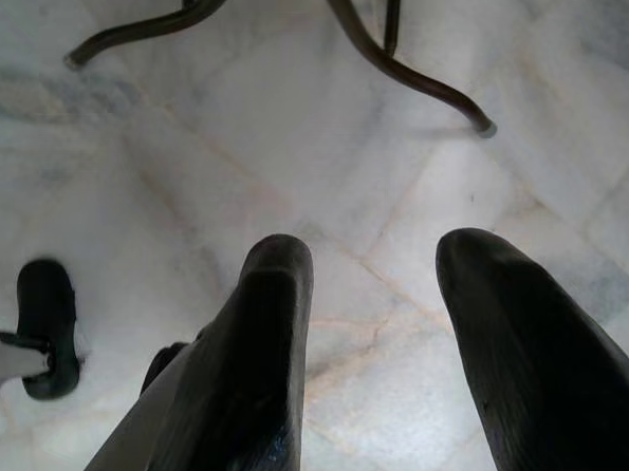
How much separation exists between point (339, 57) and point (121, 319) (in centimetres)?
51.1

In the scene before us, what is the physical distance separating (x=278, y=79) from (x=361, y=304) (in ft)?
1.194

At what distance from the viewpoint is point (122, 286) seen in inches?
24.66

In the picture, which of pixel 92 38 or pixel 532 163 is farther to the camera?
pixel 532 163

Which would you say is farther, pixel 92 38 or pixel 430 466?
pixel 430 466

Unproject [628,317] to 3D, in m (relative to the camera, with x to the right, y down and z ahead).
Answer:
(0.501, 0.131, 0.689)

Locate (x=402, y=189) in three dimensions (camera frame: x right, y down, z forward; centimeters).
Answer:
(13.5, -7.1, 65.8)

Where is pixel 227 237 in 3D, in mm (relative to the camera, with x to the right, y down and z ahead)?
(-130, 2, 638)

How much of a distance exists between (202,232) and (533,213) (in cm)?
51.5

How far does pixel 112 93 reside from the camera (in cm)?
62.7

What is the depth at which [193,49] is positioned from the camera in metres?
0.634

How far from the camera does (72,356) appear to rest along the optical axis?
2.005 ft

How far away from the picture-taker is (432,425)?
0.659 metres

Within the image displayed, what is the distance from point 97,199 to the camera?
24.61 inches

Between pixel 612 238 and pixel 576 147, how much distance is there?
6.16 inches

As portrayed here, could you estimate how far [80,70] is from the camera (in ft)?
2.045

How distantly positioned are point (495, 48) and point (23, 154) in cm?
73.7

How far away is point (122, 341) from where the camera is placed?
625 mm

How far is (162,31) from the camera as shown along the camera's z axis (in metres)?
0.525

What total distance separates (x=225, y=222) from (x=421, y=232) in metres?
0.298
